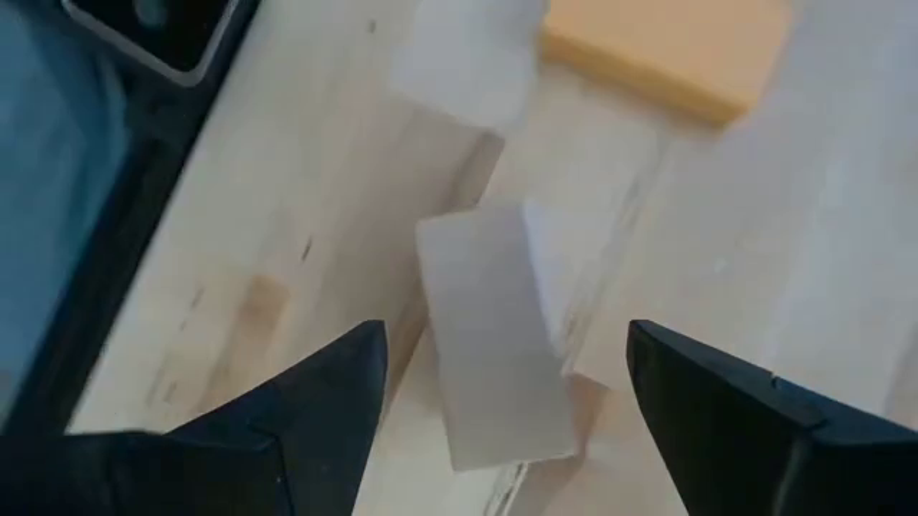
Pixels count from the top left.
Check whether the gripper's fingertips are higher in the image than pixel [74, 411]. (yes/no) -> yes
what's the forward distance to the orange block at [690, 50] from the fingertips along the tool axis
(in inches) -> 1.6
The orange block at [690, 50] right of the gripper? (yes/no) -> yes
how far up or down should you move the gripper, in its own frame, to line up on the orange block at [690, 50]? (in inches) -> 2.5 up
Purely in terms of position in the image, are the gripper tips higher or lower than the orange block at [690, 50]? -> lower
